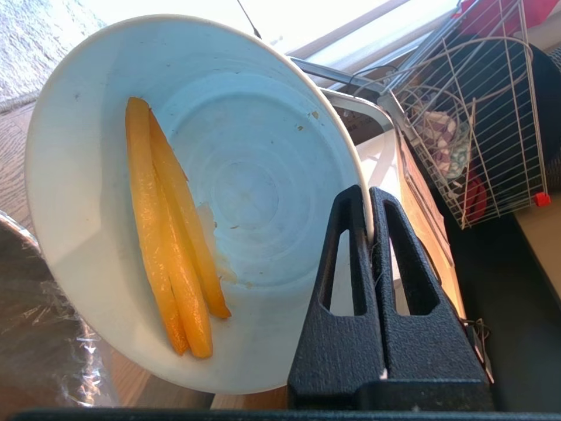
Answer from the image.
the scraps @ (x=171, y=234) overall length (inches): 4.0
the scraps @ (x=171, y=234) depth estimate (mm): 149
